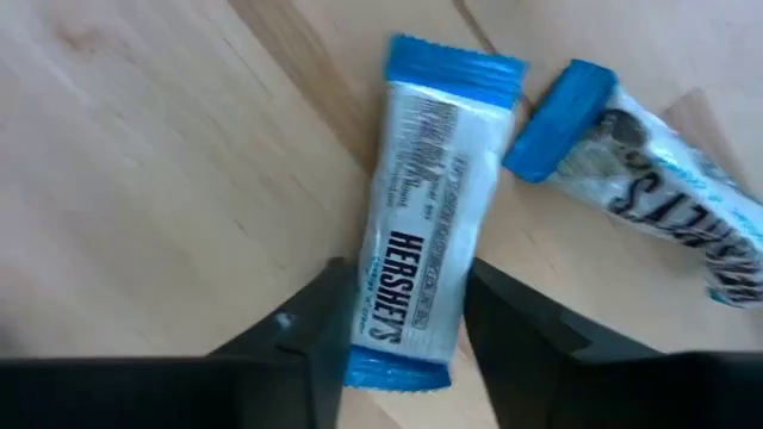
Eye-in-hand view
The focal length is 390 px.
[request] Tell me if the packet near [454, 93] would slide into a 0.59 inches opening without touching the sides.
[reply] no
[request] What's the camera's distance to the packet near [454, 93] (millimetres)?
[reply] 91 millimetres
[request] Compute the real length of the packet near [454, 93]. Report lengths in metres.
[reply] 0.087 metres
